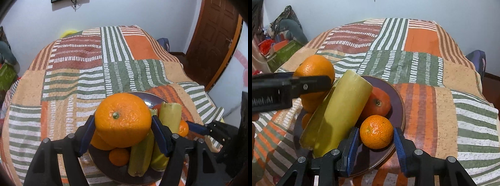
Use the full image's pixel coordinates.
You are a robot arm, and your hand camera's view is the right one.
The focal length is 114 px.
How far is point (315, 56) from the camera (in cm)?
12.8
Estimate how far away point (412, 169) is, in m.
0.06
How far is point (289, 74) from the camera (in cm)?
12.5
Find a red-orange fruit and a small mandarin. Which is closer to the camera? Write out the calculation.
Red-orange fruit: at (377, 103), depth ≈ 13.8 cm
Small mandarin: at (376, 132), depth ≈ 10.9 cm
Comparison: 10.9 < 13.8
Answer: small mandarin
